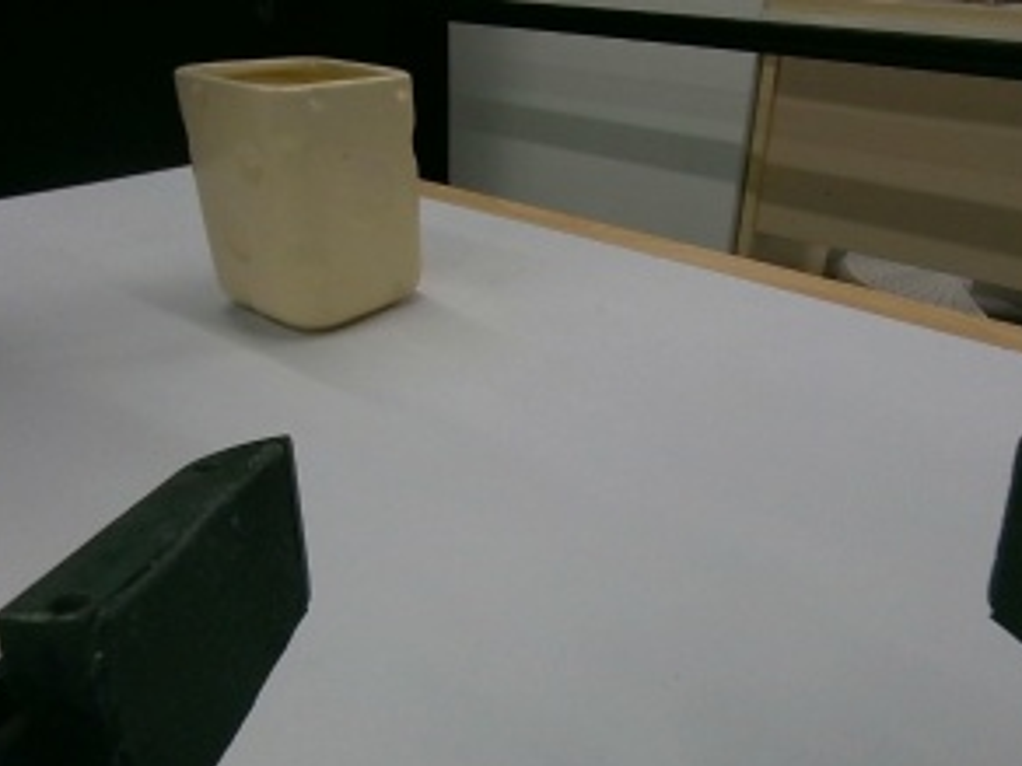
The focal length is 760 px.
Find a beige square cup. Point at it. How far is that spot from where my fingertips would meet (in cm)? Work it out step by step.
Where the fingertips would meet: pixel (639, 463), depth ~ 11.2 cm
Beige square cup: pixel (299, 124), depth ~ 30.5 cm
Ahead = object depth - fingertip depth = 30.5 - 11.2 = 19.3 cm
Right of the fingertips ~ -12.2 cm
Down from the fingertips ~ -12.5 cm
Distance = sqrt(ahead**2 + right**2 + down**2) = sqrt(19.3**2 + (-12.2)**2 + (-12.5)**2) = 26.0 cm
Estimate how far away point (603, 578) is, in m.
0.222
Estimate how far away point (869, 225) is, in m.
1.417
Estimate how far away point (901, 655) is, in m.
0.201
